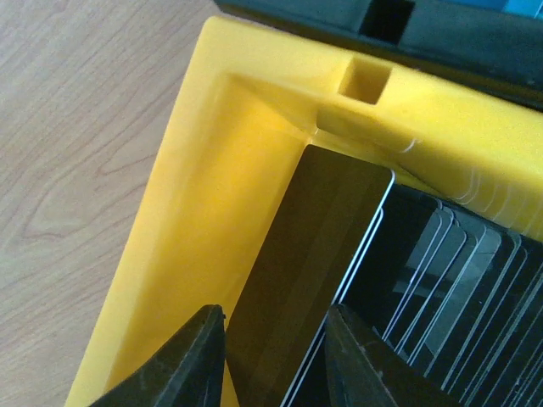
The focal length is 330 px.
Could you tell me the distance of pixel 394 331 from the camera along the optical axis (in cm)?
11.5

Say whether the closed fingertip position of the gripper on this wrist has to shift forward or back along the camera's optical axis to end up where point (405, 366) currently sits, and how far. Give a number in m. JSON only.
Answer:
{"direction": "back", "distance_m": 0.035}

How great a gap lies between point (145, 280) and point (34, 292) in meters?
0.156

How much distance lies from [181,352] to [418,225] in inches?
3.27

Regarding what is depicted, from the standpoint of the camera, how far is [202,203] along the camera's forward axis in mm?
85

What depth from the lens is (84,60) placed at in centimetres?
17.4

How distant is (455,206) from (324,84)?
2.86 inches

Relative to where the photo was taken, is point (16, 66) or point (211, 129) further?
point (16, 66)

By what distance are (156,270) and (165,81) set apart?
0.353ft

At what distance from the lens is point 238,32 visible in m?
0.066

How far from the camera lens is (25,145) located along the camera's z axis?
191mm

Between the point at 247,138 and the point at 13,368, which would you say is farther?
the point at 13,368

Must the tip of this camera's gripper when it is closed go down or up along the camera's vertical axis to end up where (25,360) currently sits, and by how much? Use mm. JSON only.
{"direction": "down", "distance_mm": 59}

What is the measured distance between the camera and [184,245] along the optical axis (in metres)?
0.087

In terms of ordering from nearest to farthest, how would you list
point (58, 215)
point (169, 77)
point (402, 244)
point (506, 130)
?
point (506, 130) → point (402, 244) → point (169, 77) → point (58, 215)

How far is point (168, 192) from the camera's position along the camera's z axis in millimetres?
77

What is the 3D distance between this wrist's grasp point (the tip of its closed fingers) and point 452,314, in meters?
0.063

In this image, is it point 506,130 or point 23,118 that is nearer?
point 506,130

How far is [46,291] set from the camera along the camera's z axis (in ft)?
0.622

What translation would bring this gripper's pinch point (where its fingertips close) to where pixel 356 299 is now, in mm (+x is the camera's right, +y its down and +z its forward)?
(30, -1, 22)

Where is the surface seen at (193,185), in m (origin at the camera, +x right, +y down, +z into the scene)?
(-0.018, -0.005, 0.079)

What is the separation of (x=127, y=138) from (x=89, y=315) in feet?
0.321

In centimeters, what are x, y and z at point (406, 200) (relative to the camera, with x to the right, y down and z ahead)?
(4.6, -0.1, 11.0)

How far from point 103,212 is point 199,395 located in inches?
4.97

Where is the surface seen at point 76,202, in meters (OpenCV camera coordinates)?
(-0.104, -0.001, 0.179)

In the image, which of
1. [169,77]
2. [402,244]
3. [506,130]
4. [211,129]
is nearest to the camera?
[506,130]

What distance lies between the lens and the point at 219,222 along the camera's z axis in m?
0.095
